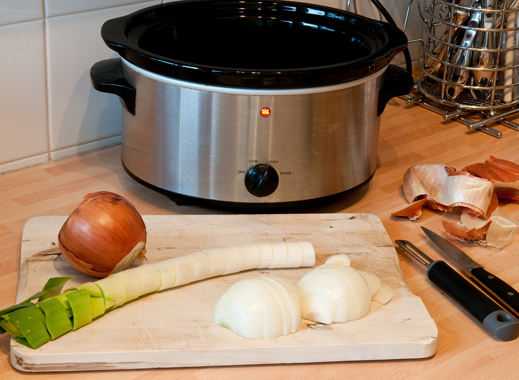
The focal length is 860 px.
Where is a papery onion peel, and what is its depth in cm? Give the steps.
Pixel: (447, 188)
Edge pixels: (404, 179), (491, 196)
Span in the image = sqrt((491 - 404)^2 + (196 - 179)^2) = 89 px
Actual span: about 9.9 cm
Distance from the camera = focal length * actual span / span in the image = 860 * 9.9 / 89 = 95.7 cm
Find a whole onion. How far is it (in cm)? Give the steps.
Pixel: (102, 235)
Edge pixels: (64, 258), (138, 213)
Span in the image = sqrt((138 - 64)^2 + (258 - 213)^2) = 87 px
Actual span: about 7.8 cm
Distance from the camera = focal length * actual span / span in the image = 860 * 7.8 / 87 = 77.1 cm
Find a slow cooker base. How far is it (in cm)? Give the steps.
Pixel: (245, 205)
Edge pixels: (125, 170), (361, 186)
Span in the image = sqrt((361 - 125)^2 + (186 - 170)^2) = 237 px
Actual span: about 24.7 cm
Distance from the camera = focal length * actual span / span in the image = 860 * 24.7 / 237 = 89.6 cm
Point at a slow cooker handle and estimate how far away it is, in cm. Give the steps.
Pixel: (113, 81)
Edge pixels: (96, 62), (134, 114)
Span in the image = sqrt((134 - 96)^2 + (114 - 62)^2) = 64 px
Actual span: about 6.6 cm
Distance from the camera = focal length * actual span / span in the image = 860 * 6.6 / 64 = 88.7 cm
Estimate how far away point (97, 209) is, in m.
0.778
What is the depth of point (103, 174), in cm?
101.3
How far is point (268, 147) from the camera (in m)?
0.859
